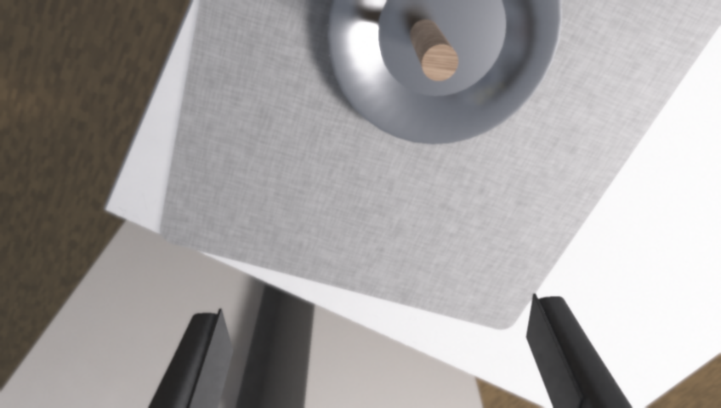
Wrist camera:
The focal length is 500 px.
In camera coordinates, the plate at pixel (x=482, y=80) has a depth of 40.9 centimeters.
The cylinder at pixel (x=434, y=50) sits 31.7 centimeters from the camera.
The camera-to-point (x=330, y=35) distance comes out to 37.9 centimeters.
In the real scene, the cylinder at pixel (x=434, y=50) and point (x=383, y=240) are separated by 22.4 centimeters, point to point.
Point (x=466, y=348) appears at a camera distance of 57.5 centimeters.
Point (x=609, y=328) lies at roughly 56.2 centimeters from the camera.
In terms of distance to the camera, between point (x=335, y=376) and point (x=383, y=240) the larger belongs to point (x=335, y=376).
